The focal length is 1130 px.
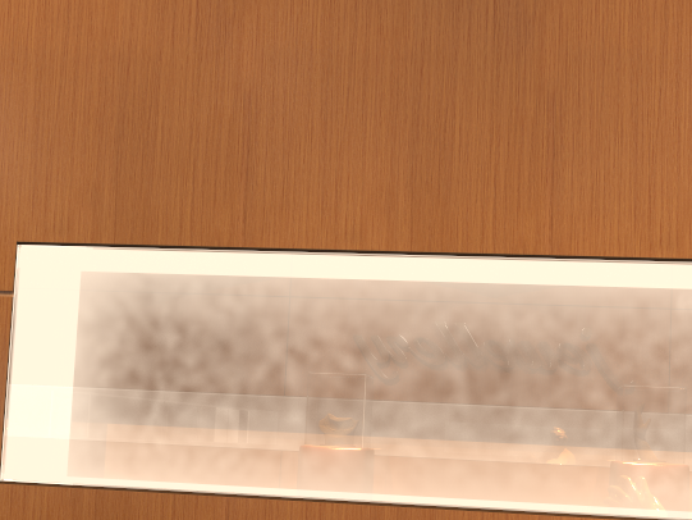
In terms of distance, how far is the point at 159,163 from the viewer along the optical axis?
6.32 ft

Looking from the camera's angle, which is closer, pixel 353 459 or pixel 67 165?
pixel 353 459

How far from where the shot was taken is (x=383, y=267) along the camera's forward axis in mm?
1847

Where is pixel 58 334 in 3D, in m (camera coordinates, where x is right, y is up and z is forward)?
(-0.48, -0.13, 1.91)

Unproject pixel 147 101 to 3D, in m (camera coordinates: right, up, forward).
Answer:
(-0.34, 0.27, 1.95)

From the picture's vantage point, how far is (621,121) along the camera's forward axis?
5.99 feet

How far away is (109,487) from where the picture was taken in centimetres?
185

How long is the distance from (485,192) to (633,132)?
25 centimetres

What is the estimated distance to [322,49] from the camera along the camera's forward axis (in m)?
1.92

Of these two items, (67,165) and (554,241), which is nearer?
(554,241)

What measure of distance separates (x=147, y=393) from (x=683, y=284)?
0.88m

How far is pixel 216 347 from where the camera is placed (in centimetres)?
186

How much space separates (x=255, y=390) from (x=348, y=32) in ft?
2.00

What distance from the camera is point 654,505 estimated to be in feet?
5.66

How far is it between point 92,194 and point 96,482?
0.48 meters

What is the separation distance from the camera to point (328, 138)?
1889mm

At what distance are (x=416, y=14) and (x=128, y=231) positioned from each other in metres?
0.60

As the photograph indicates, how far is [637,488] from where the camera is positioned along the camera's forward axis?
1733 millimetres

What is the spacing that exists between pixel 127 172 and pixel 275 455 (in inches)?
21.2

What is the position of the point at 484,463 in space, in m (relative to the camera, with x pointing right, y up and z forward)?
(0.22, -0.32, 1.77)
